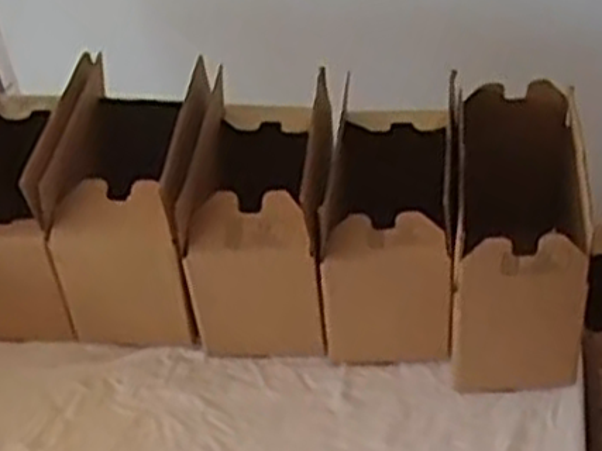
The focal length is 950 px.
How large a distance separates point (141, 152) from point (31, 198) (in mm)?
146

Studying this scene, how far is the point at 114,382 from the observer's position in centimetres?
84.7

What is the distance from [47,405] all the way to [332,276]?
27.7 cm

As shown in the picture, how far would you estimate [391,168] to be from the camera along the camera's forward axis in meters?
0.885

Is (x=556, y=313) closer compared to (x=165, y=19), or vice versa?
(x=556, y=313)

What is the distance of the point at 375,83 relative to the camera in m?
1.208

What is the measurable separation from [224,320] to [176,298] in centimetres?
4.6

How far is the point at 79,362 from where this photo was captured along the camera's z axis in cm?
86.6

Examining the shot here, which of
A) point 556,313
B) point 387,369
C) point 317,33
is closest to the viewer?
point 556,313

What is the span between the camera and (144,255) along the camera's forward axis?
783mm

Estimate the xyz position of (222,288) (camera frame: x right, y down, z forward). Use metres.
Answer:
(-0.065, 0.052, 0.794)

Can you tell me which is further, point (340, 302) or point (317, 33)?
point (317, 33)

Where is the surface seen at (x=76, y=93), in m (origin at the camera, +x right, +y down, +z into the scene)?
(-0.203, -0.119, 0.875)

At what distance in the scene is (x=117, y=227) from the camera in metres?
0.774

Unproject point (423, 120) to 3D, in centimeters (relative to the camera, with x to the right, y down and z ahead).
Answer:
(11.0, -9.4, 84.6)

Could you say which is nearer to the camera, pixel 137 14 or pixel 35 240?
pixel 35 240

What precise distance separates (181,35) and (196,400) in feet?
1.940

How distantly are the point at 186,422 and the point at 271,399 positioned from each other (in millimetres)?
74

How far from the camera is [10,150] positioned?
0.919 meters

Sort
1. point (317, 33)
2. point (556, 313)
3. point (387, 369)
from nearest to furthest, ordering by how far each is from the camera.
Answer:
point (556, 313) < point (387, 369) < point (317, 33)

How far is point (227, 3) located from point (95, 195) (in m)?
0.471

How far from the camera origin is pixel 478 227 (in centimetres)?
93.3

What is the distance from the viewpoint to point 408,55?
1.149 meters
